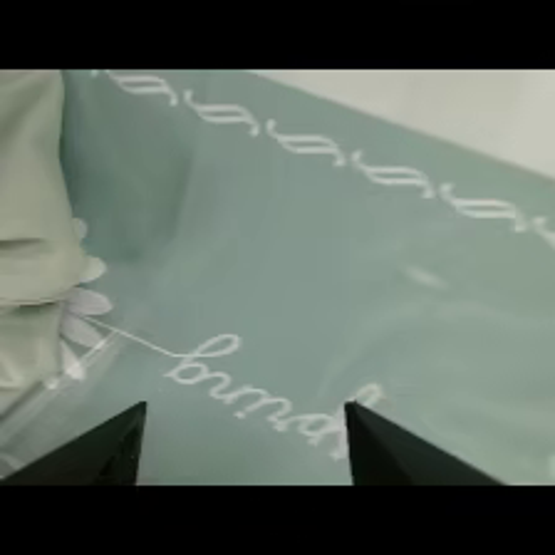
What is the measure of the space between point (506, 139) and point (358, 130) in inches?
2.07

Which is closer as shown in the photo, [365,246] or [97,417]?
[365,246]

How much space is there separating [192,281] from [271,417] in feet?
0.247

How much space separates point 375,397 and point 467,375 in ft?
0.129

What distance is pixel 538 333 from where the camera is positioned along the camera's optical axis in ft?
0.729

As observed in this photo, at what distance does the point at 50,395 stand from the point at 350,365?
159 millimetres

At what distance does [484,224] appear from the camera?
21.5 centimetres

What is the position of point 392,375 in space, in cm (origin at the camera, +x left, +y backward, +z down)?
(-6.5, -24.5, 2.9)

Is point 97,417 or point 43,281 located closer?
point 43,281

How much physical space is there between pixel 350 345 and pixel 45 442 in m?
0.180

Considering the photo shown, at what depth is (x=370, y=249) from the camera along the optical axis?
0.753 feet

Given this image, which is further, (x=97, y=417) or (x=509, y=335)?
(x=97, y=417)

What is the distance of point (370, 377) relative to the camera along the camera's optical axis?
0.248 meters

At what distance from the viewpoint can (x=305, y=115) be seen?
219mm

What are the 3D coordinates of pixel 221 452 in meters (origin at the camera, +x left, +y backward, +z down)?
(0.010, -0.286, 0.072)

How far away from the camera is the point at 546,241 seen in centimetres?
21.1

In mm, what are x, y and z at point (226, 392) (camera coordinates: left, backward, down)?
(7, -272, 40)

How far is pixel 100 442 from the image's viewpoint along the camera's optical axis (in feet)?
0.515

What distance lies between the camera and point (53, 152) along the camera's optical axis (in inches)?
8.80

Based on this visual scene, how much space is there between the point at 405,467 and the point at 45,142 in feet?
0.573

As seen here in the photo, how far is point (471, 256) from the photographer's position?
0.722 feet
